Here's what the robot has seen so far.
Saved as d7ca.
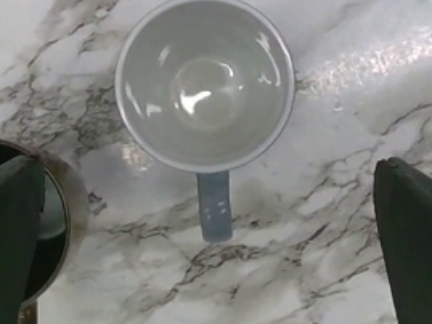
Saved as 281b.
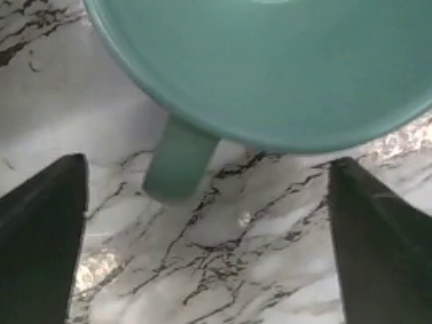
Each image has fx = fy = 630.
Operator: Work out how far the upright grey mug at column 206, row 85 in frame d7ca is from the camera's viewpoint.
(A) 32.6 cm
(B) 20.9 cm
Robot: (A)
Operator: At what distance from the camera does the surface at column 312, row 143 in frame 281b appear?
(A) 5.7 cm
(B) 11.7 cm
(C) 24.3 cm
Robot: (B)
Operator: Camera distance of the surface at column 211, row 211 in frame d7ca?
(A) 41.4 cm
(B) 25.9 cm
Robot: (B)
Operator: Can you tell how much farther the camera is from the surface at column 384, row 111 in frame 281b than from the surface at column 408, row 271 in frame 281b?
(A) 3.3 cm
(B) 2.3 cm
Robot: (A)
